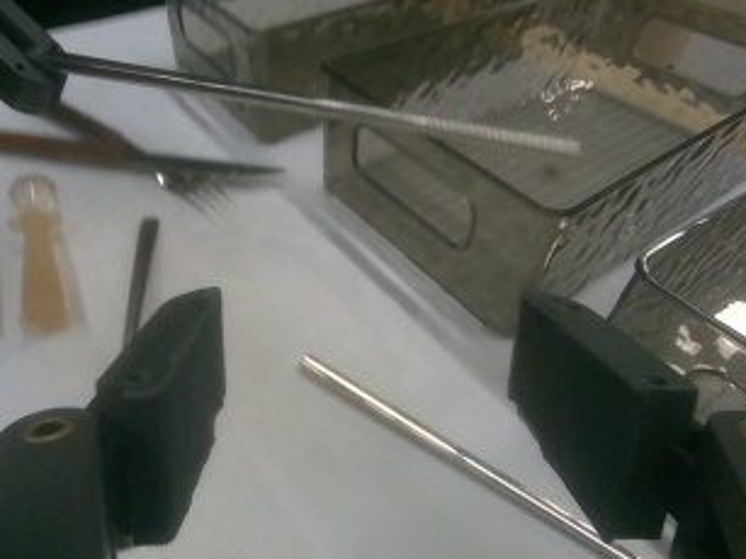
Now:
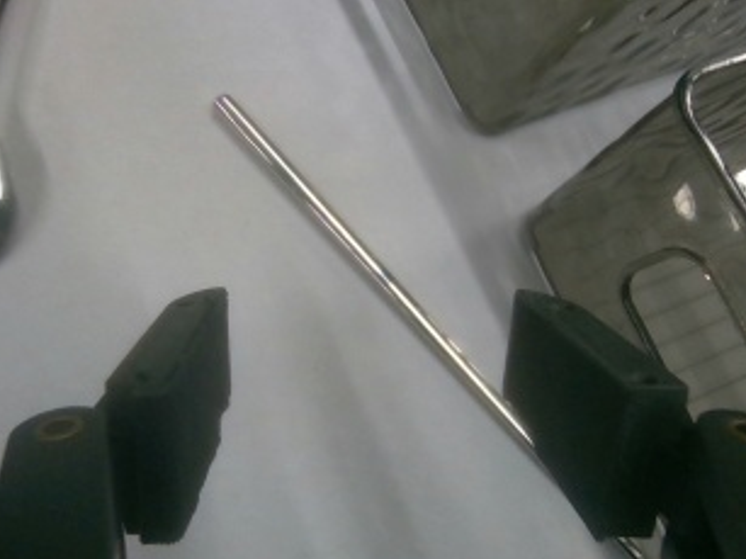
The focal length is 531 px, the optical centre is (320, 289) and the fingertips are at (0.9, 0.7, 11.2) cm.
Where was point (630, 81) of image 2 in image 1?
[595, 276]
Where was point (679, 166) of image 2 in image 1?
[667, 317]
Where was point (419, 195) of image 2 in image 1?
[476, 393]
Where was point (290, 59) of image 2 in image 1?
[344, 320]
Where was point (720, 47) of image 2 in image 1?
[644, 240]
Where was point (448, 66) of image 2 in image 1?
[461, 298]
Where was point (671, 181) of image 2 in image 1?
[668, 328]
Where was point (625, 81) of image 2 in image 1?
[591, 277]
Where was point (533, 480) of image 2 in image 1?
out of view
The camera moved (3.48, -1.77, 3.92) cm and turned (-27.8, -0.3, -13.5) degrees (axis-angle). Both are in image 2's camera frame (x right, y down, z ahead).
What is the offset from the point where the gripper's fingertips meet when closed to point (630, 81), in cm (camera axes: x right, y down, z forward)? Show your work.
Same point in image 1: (595, 276)
Lens distortion: small
Without the rotation = (595, 276) rotated by (27.8, 0.3, 13.5) degrees = (656, 73)
Shift in x = 656 - 630 = 26 px
Pixels from centre = 656 - 320 = 336 px
Depth = (focal length * move right - pixels from centre * move ahead) / shift = (531 * 3.48 - 336 * 3.92) / 26 = (1847.88 - 1317.12) / 26 = 530.76 / 26 = 20.4 cm
Right of the camera: about 12.1 cm
Down from the camera: about -8.1 cm
Offset = (right, down, depth) - fingertips = (12.1, -8.1, 20.4) - (0.9, 0.7, 11.2) = (11.2, -8.8, 9.2) cm
Would closing now pinch that exact spot? no
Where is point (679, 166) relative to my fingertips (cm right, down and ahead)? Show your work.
Same point in image 1: (667, 317)
Lens distortion: small, but the parallax is too slight for a reliable depth
Depth by eye: about 11.9 cm
Right of the camera = (x - centre x) * depth / focal length = (679 - 320) * 11.9 / 531 = 8.0 cm
Down from the camera = (y - centre y) * depth / focal length = (166 - 289) * 11.9 / 531 = -2.8 cm
Offset = (right, down, depth) - fingertips = (8.0, -2.8, 11.9) - (0.9, 0.7, 11.2) = (7.1, -3.5, 0.7) cm
Would closing now pinch that exact spot? no
